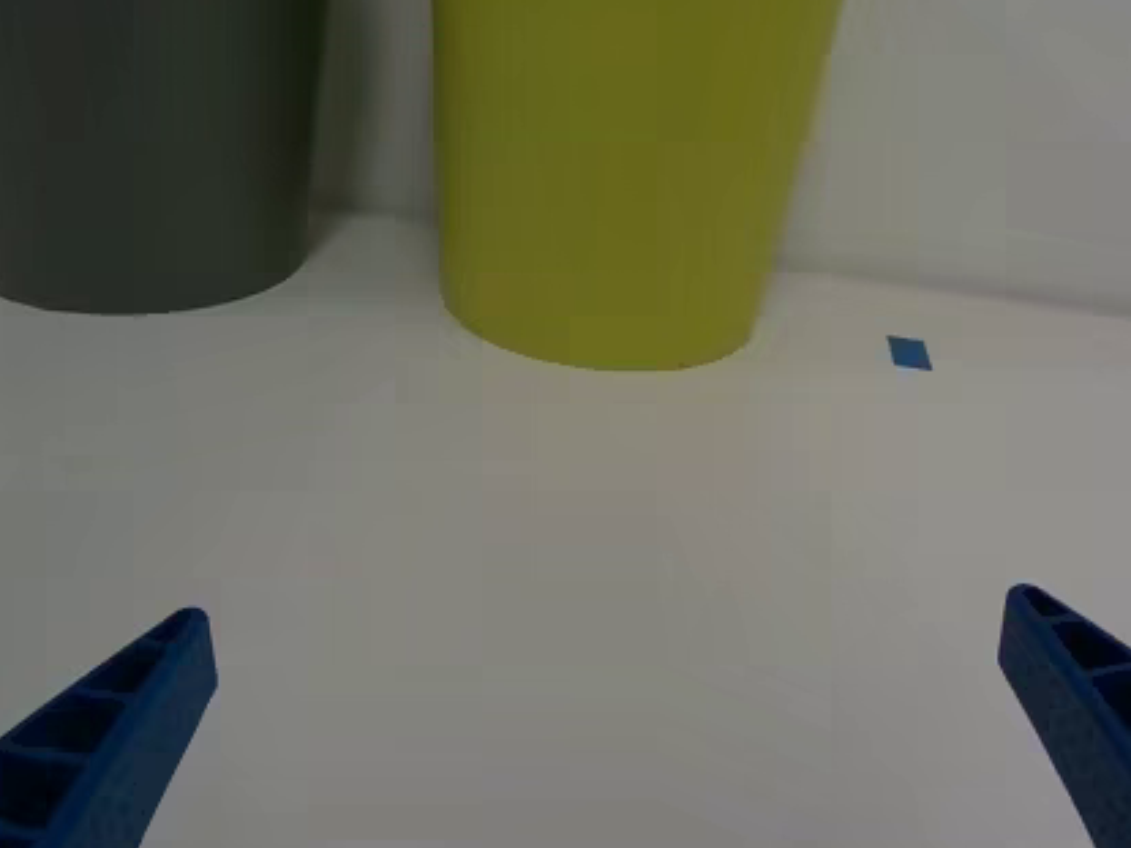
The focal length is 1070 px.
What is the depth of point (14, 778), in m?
0.114
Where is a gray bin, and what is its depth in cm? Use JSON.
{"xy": [137, 34], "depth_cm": 42.2}
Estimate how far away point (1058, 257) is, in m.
0.619
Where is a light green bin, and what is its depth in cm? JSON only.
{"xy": [639, 74], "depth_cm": 41.9}
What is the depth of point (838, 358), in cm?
52.0
